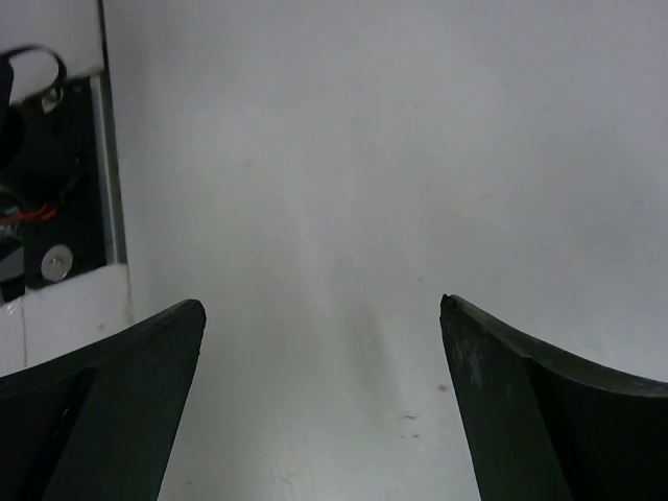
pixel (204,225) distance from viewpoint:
12.7 inches
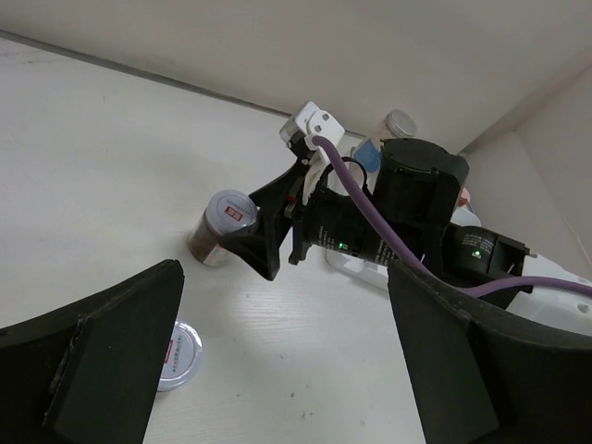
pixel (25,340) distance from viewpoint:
2.6 inches
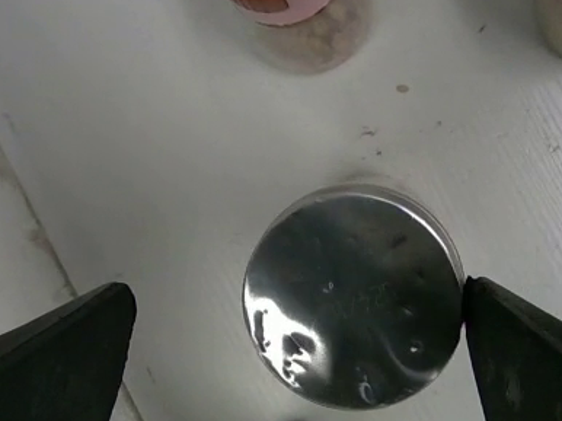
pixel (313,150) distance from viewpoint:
11.4 inches
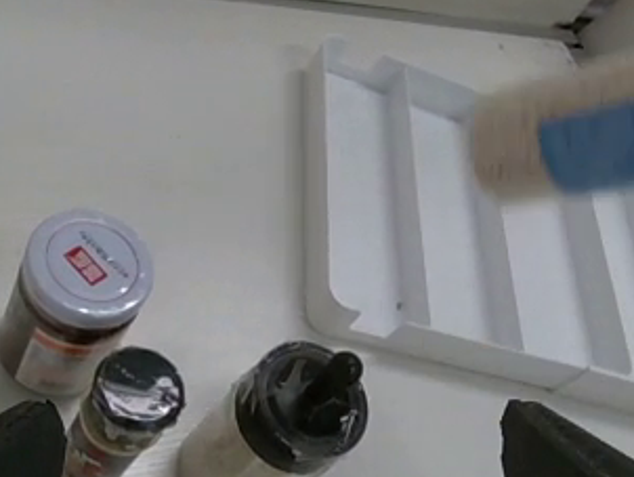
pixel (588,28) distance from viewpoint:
39.5 inches
